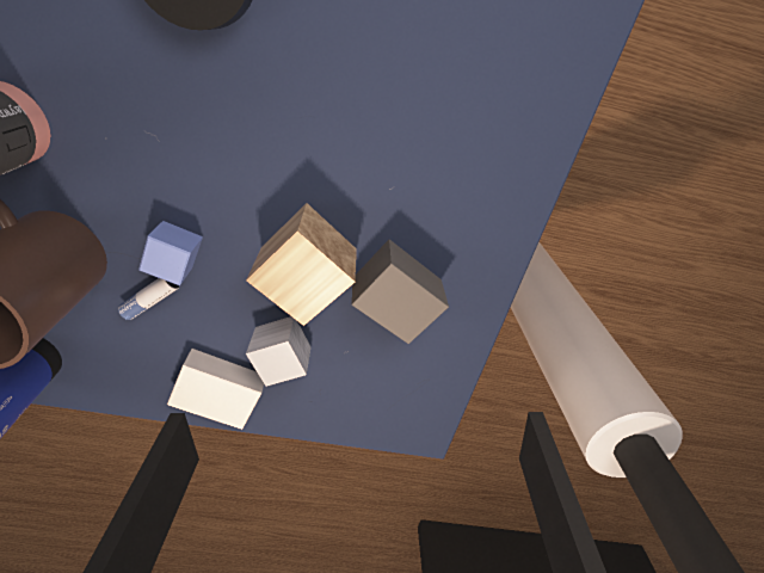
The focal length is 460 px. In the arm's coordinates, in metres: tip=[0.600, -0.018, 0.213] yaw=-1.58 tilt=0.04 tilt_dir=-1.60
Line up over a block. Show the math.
Block: at (305, 265)
Spot straight below the gripper: (362, 197)
Error right in the image: about -0.037 m
Error up in the image: about -0.027 m
Image right, in the arm's axes = (cos(yaw), sin(yaw)) = (cos(-1.58), sin(-1.58)) = (-0.009, -1.000)
Image up, in the arm's axes = (-sin(yaw), cos(yaw)) = (1.000, -0.009)
Move = error right * image right + error up * image up = -0.037 * (-0.009, -1.000) + (-0.027) * (1.000, -0.009) = (-0.027, 0.037) m
Goal = tip + move = (0.600, -0.018) + (-0.027, 0.037) = (0.573, 0.019) m
Length of the move = sqrt((-0.027)^2 + 0.037^2) = 0.046 m
Already lined up (within 0.02 m)? 0.046 >= 0.02, so no
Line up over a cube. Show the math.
Cube: at (279, 351)
Spot straight below the gripper: (362, 197)
Error right in the image: about -0.066 m
Error up in the image: about -0.108 m
Image right, in the arm's axes = (cos(yaw), sin(yaw)) = (cos(-1.58), sin(-1.58)) = (-0.009, -1.000)
Image up, in the arm's axes = (-sin(yaw), cos(yaw)) = (1.000, -0.009)
Move = error right * image right + error up * image up = -0.066 * (-0.009, -1.000) + (-0.108) * (1.000, -0.009) = (-0.107, 0.067) m
Goal = tip + move = (0.600, -0.018) + (-0.107, 0.067) = (0.493, 0.049) m
Length of the move = sqrt((-0.107)^2 + 0.067^2) = 0.126 m
Already lined up (within 0.02 m)? 0.126 >= 0.02, so no
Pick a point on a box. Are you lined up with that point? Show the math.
Box: at (216, 389)
Spot straight below the gripper: (362, 197)
Error right in the image: about -0.126 m
Error up in the image: about -0.154 m
Image right, in the arm's axes = (cos(yaw), sin(yaw)) = (cos(-1.58), sin(-1.58)) = (-0.009, -1.000)
Image up, in the arm's axes = (-sin(yaw), cos(yaw)) = (1.000, -0.009)
Move = error right * image right + error up * image up = -0.126 * (-0.009, -1.000) + (-0.154) * (1.000, -0.009) = (-0.153, 0.127) m
Goal = tip + move = (0.600, -0.018) + (-0.153, 0.127) = (0.447, 0.109) m
Length of the move = sqrt((-0.153)^2 + 0.127^2) = 0.199 m
Lined up (within 0.02 m)? 0.199 >= 0.02, so no
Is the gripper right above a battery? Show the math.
Battery: at (146, 299)
Spot straight below the gripper: (362, 197)
Error right in the image: about -0.164 m
Error up in the image: about -0.071 m
Image right, in the arm's axes = (cos(yaw), sin(yaw)) = (cos(-1.58), sin(-1.58)) = (-0.009, -1.000)
Image up, in the arm's axes = (-sin(yaw), cos(yaw)) = (1.000, -0.009)
Move = error right * image right + error up * image up = -0.164 * (-0.009, -1.000) + (-0.071) * (1.000, -0.009) = (-0.070, 0.165) m
Goal = tip + move = (0.600, -0.018) + (-0.070, 0.165) = (0.530, 0.147) m
Length of the move = sqrt((-0.070)^2 + 0.165^2) = 0.179 m
Lined up (within 0.02 m)? 0.179 >= 0.02, so no
